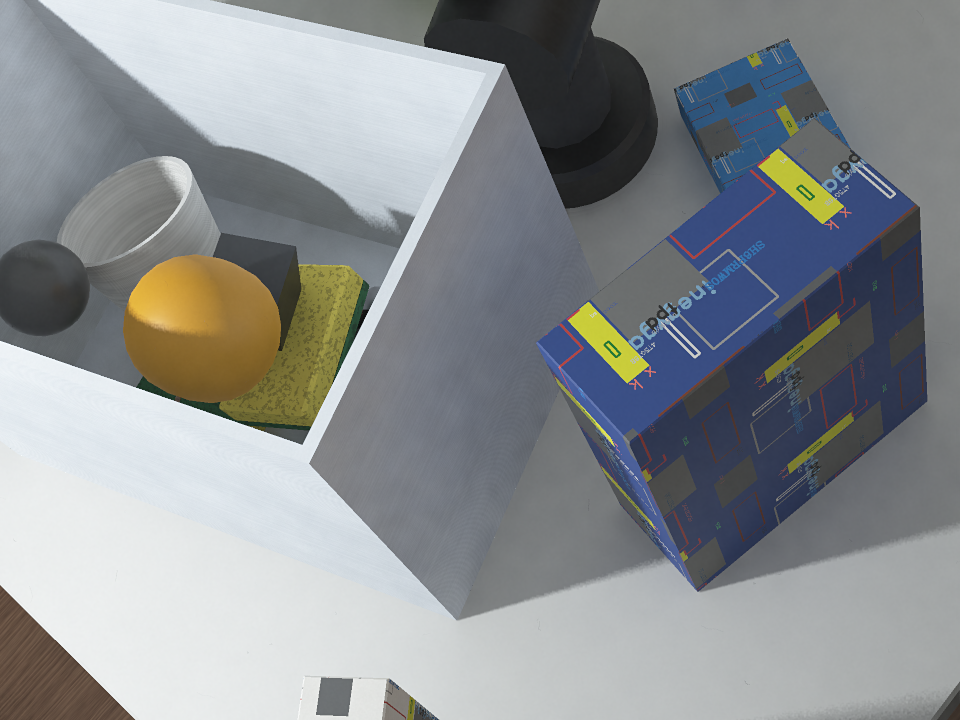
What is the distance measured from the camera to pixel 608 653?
0.803 meters

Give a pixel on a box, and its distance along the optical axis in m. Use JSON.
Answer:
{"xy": [750, 110], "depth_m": 0.886}

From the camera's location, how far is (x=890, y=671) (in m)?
0.763

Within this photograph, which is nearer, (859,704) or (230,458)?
(230,458)

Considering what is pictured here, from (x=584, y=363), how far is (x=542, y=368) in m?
0.187

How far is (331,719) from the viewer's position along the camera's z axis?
2.067 feet

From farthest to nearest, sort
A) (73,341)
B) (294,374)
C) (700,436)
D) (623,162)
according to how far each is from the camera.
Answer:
(73,341)
(623,162)
(294,374)
(700,436)

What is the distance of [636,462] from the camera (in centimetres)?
65.5

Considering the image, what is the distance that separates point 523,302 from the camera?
796 mm

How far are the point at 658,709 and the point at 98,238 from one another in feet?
1.329

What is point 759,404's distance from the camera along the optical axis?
2.255 ft

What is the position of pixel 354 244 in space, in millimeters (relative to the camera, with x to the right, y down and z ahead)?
(-75, -69, 949)

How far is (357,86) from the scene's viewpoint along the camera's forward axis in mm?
769

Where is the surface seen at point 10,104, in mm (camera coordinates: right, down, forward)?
(-252, -137, 855)

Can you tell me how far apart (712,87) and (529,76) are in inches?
5.33

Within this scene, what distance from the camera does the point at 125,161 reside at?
3.134 ft

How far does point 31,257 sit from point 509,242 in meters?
0.248

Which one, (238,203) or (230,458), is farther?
(238,203)
